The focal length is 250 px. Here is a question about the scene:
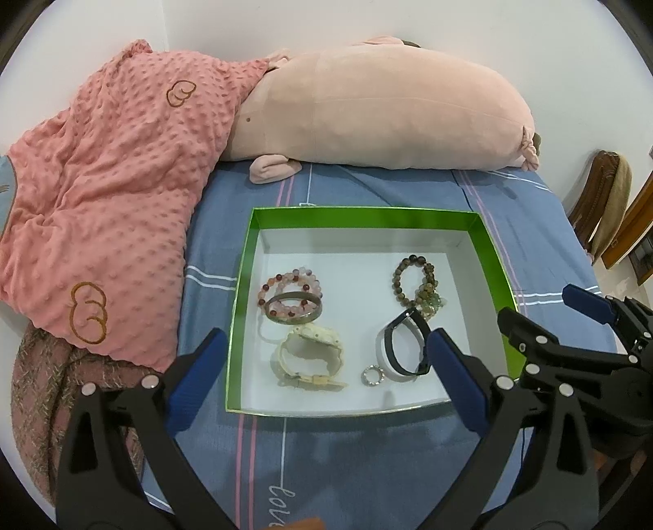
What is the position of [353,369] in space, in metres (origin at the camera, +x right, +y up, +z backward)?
(0.028, -0.114, -0.242)

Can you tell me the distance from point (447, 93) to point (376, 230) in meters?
0.275

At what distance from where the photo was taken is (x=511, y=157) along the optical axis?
36.5 centimetres

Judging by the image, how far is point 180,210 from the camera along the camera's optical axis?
0.986ft

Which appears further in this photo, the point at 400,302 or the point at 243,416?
the point at 400,302

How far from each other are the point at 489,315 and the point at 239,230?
1.129 ft

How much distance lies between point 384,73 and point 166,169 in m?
0.361

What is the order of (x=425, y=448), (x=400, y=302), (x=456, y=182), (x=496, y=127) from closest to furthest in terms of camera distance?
(x=425, y=448)
(x=400, y=302)
(x=496, y=127)
(x=456, y=182)

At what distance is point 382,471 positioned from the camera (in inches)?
7.09

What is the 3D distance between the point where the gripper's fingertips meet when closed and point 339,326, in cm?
14.2

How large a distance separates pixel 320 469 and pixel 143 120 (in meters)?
0.477

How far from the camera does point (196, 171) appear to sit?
31.8cm

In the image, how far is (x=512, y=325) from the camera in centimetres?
11.9

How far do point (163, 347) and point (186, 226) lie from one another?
17.1 cm

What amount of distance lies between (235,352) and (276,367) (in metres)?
0.066

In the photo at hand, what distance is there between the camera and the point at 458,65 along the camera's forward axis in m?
0.309

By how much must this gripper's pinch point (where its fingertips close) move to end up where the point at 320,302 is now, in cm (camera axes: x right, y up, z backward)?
(-0.6, -1.1, -13.5)

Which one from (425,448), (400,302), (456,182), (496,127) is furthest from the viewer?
(456,182)

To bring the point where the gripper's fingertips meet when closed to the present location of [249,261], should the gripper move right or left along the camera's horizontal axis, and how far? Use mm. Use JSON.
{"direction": "left", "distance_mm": 79}

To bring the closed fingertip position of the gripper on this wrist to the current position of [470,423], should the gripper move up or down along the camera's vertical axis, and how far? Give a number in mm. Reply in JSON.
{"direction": "down", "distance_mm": 23}

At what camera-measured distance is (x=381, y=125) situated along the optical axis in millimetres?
338

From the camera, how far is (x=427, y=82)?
12.15 inches

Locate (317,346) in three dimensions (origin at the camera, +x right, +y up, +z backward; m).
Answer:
(-0.010, -0.091, -0.252)

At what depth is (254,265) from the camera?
267mm

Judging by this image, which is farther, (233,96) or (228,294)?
(233,96)

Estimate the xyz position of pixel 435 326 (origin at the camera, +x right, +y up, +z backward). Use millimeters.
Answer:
(127, -78, -266)

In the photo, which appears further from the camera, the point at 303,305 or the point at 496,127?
the point at 496,127
